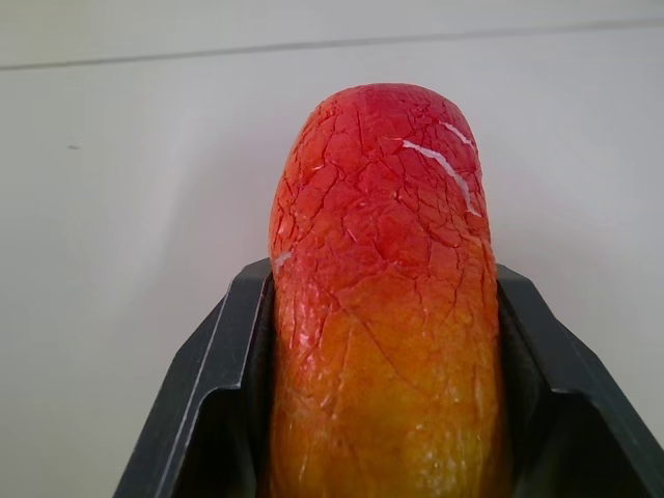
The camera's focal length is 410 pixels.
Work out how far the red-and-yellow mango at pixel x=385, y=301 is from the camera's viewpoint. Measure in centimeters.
About 6.0 cm.

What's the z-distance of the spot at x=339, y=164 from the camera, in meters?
About 0.074 m.

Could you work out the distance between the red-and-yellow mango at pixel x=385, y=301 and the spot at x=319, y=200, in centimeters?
About 2.1 cm.

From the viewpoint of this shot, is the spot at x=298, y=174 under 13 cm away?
Yes.

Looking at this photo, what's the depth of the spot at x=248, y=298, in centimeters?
About 6.8 cm.

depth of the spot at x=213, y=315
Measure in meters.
About 0.067 m.

